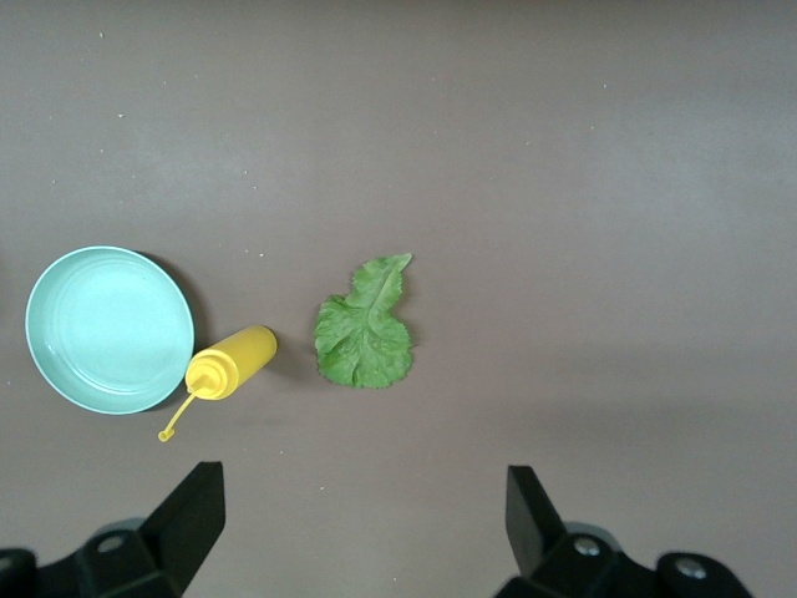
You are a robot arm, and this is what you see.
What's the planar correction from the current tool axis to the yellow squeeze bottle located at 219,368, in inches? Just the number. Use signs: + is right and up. (-5.8, -1.2)
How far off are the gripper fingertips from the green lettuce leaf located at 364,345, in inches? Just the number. 15.6
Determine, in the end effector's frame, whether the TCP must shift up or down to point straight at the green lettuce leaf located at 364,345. down
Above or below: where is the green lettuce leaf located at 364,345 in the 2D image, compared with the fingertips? above
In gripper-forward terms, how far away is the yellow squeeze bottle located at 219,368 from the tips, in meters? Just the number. 0.262
